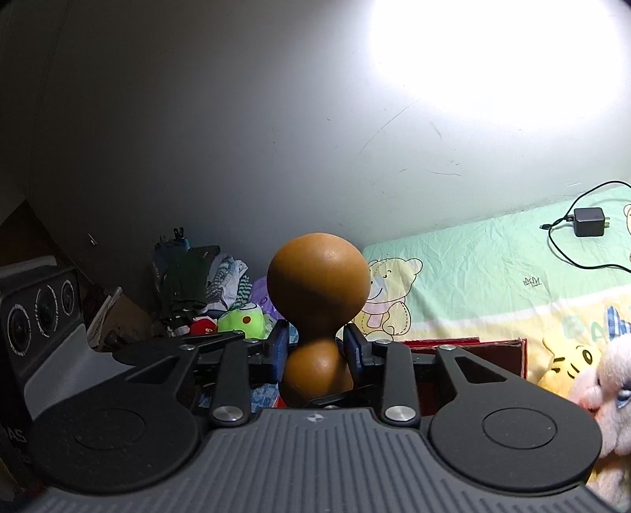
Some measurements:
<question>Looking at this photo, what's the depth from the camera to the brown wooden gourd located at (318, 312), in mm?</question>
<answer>It's about 113 mm away.</answer>
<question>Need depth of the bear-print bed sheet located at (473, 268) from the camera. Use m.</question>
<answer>0.464 m.</answer>
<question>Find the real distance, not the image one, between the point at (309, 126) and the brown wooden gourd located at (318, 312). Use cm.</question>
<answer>approx 53.4 cm</answer>
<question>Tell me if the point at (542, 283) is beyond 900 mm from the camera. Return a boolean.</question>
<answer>False</answer>
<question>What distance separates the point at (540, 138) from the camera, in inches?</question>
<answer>It's roughly 15.1 in from the lens.</answer>
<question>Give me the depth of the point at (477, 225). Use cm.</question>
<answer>53.0 cm, roughly.</answer>
